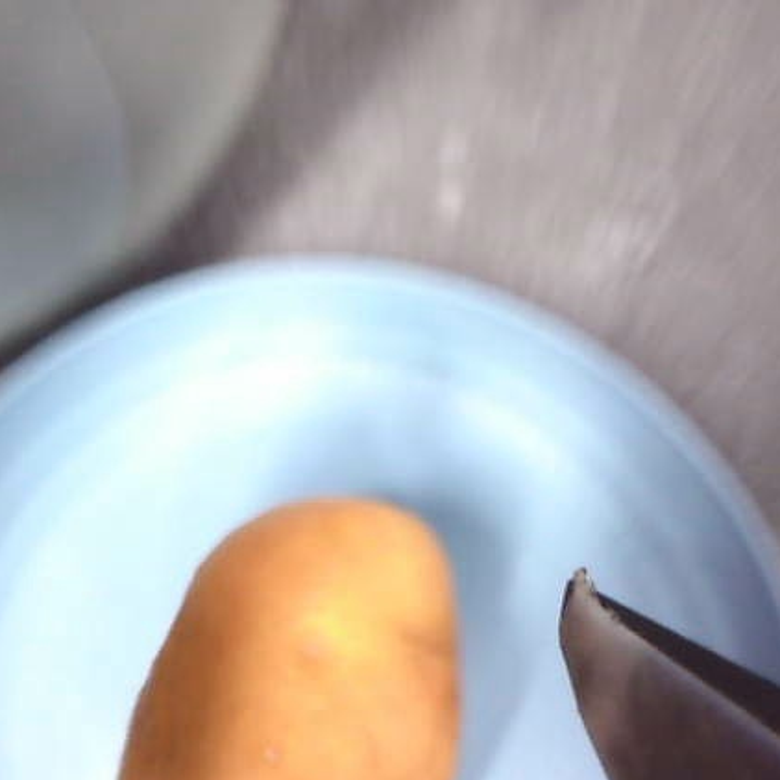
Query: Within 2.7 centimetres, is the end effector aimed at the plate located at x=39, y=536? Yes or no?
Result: No.
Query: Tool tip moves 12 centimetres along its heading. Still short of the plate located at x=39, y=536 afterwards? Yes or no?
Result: No.
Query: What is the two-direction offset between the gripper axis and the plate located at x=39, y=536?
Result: Left 5.8 centimetres; down 2.5 centimetres.
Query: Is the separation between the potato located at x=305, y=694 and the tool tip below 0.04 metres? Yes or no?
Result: Yes.
